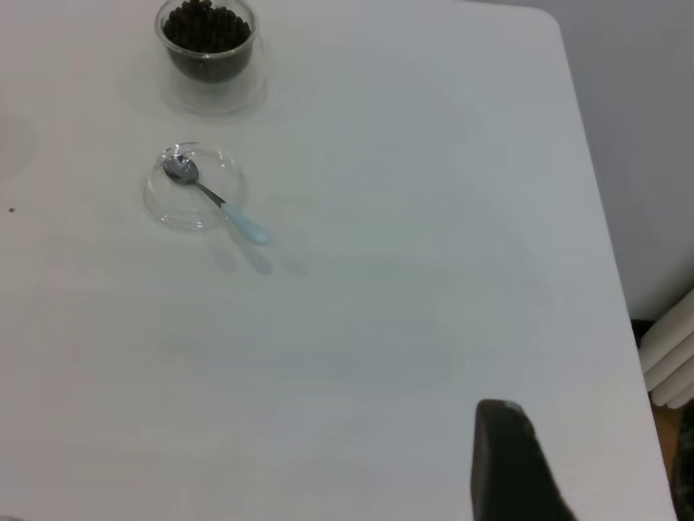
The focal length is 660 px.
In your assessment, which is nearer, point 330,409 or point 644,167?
point 330,409

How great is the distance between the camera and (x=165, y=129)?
0.593m

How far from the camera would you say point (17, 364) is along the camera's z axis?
18.44 inches

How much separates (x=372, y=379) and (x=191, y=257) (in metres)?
0.173

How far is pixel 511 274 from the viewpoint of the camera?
549mm

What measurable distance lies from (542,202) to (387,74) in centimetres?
20.1

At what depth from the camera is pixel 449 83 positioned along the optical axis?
0.661m

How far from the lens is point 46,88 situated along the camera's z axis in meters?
0.603

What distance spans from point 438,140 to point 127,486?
0.395 m

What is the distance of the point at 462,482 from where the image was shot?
0.457 metres

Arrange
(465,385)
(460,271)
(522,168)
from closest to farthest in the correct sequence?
(465,385)
(460,271)
(522,168)

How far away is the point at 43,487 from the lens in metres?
0.428

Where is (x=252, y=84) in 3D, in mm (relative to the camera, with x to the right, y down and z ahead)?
(-85, -175, 634)

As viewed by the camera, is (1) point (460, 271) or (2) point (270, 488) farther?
(1) point (460, 271)

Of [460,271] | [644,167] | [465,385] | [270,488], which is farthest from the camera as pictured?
[644,167]

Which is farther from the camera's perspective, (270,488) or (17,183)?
(17,183)

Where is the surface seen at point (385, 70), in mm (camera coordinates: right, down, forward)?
(44, -197, 661)

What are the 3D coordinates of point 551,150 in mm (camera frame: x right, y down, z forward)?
(198, -110, 627)

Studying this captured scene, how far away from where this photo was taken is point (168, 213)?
54.7 centimetres

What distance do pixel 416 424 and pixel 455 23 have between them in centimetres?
44.6

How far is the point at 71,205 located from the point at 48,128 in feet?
0.289

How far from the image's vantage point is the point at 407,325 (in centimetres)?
51.5

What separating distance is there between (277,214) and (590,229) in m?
0.274
